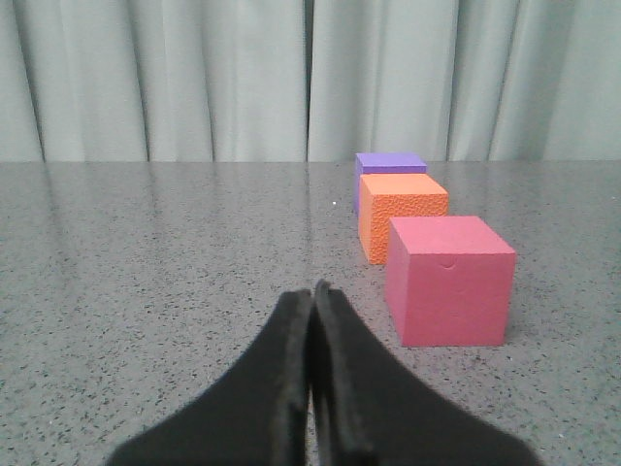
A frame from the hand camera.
Subtracting the depth of the spot at x=159, y=396 from that of the spot at x=98, y=313 gives 7.6 centimetres.
Depth-wise, the spot at x=252, y=152 exceeds the spot at x=311, y=272 by 32.7 centimetres.
The spot at x=514, y=315 has a depth from the camera of 32.2 centimetres.
